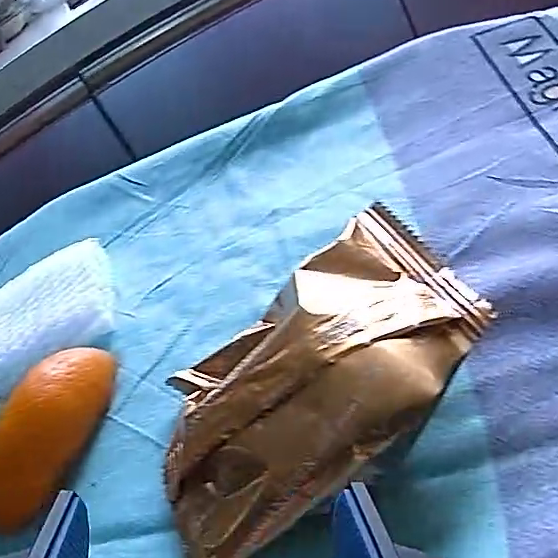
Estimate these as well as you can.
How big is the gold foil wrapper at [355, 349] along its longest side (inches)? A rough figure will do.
4 in
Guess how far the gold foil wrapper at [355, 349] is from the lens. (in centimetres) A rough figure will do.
15 cm
